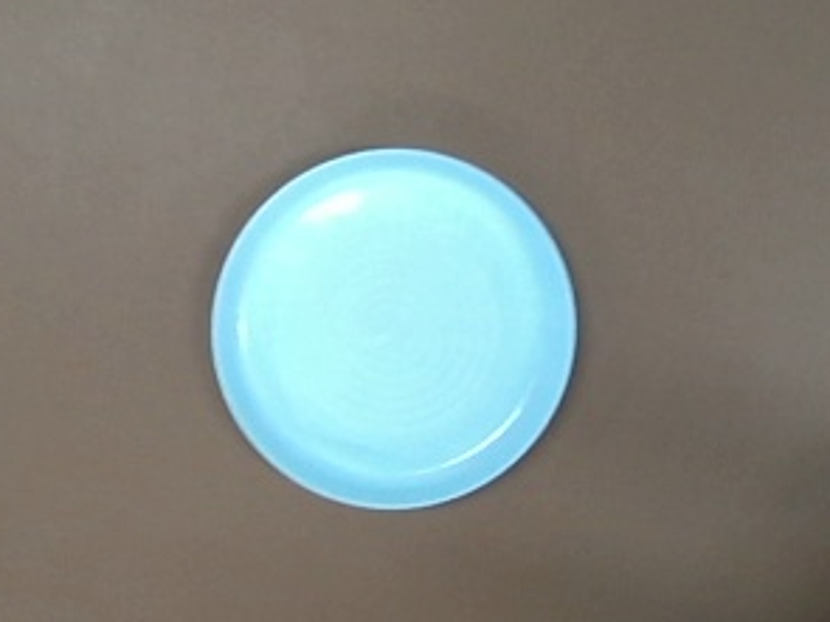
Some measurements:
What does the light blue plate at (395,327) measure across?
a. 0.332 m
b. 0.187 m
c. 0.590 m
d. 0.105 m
b
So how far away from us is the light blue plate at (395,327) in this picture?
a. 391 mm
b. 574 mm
b
